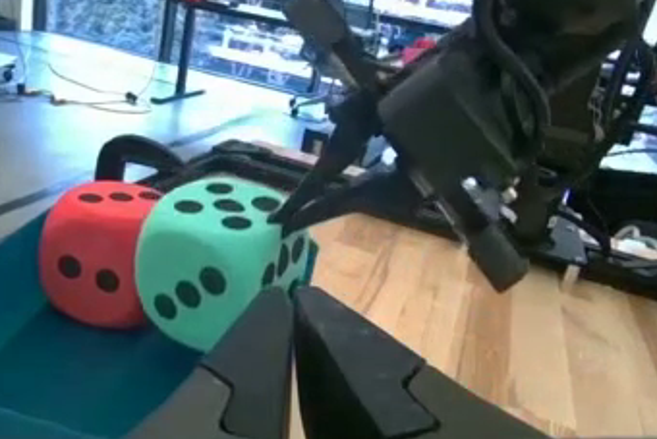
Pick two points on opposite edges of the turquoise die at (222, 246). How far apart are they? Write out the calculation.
Physical size ≈ 10.3 cm
Edge pixels: (144, 303), (279, 206)
Size in the image = √((279 - 144)² + (303 - 206)²) = 166 px
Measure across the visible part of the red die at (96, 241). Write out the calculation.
Physical size ≈ 9.6 cm
Edge pixels: (86, 323), (104, 183)
Size in the image = √((104 - 86)² + (323 - 183)²) = 141 px
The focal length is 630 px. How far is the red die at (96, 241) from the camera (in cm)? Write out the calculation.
Distance from the camera = focal length · physical size / size in the image = 630 · 9.6 / 141 = 42.9 cm
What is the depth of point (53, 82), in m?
4.66
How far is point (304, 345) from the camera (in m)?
0.09
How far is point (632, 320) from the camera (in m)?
0.58
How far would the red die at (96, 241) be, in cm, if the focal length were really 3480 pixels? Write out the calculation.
Distance from the camera = focal length · physical size / size in the image = 3480 · 9.6 / 141 = 236.9 cm
